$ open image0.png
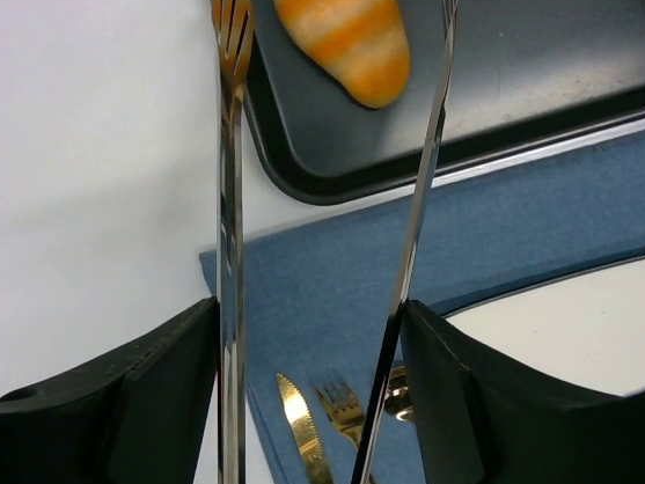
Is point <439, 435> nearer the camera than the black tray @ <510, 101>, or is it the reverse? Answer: point <439, 435>
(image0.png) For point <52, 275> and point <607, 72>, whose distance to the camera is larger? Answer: point <52, 275>
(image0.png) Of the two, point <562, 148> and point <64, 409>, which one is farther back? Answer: point <562, 148>
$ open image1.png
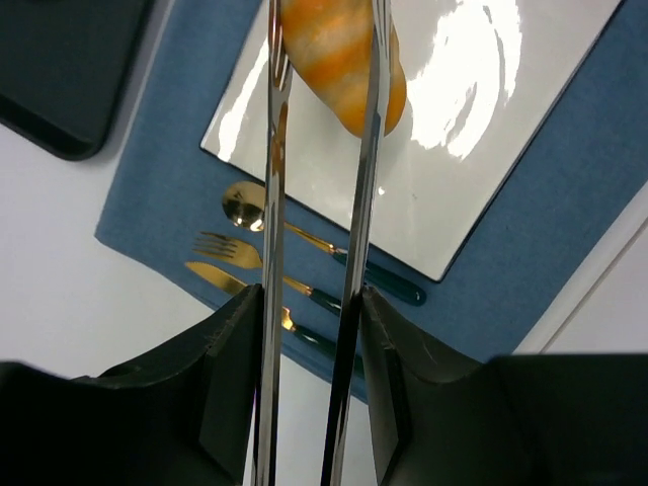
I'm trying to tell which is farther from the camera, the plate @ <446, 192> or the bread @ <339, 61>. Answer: plate
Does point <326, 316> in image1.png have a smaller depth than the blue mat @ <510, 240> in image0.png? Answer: Nope.
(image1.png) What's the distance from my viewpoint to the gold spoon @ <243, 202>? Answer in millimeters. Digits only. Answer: 325
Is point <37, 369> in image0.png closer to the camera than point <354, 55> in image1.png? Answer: Nope.
